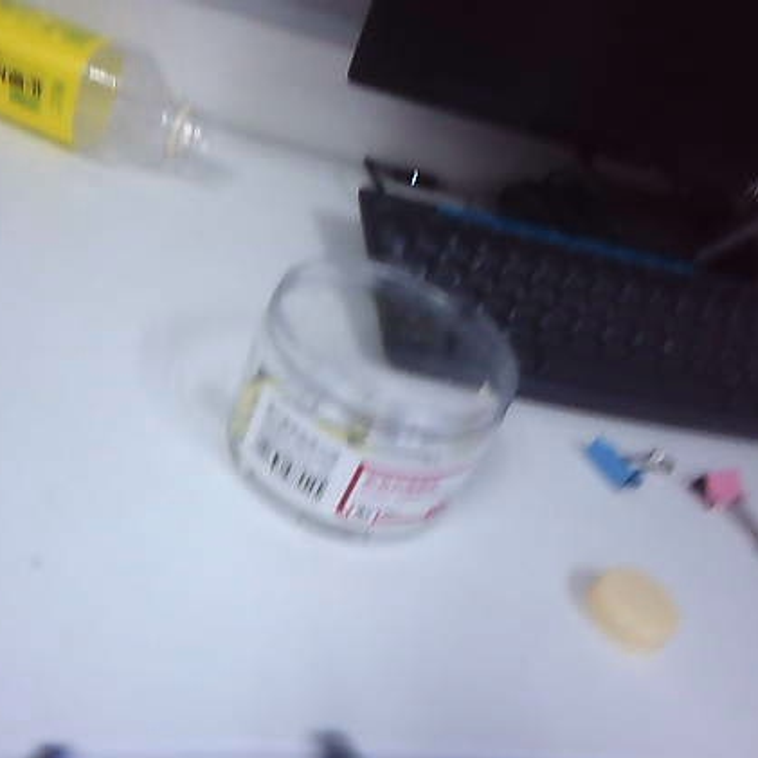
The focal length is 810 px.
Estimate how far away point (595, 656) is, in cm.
30.3
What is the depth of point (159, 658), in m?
0.251
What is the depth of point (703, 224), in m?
0.610
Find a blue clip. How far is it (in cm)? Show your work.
Pixel: (604, 454)
Edge pixels: (591, 442), (637, 487)
Apparent size = sqrt((637 - 591)^2 + (487 - 442)^2) = 64 px
Actual size ≈ 2.9 cm
Depth = focal length * actual size / apparent size = 810 * 2.9 / 64 = 36.7 cm
